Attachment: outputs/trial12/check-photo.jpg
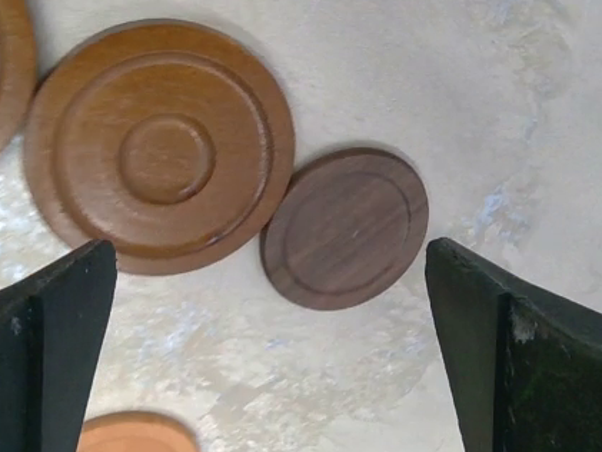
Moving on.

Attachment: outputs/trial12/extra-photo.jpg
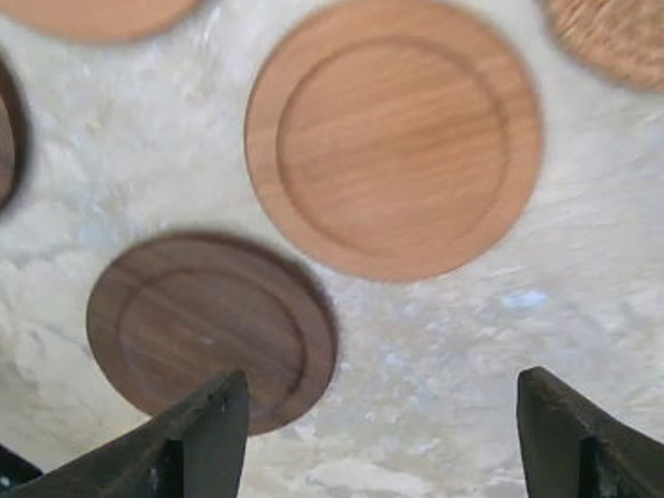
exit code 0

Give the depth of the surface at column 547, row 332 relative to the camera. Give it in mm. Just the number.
252

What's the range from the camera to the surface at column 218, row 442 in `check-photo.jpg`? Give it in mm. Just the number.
328

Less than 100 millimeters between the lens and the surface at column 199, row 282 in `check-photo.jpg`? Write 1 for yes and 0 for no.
0

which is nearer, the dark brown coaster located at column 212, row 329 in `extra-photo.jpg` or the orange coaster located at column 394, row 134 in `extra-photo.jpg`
orange coaster

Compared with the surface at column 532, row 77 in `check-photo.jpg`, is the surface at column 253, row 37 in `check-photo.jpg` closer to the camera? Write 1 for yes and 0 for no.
1

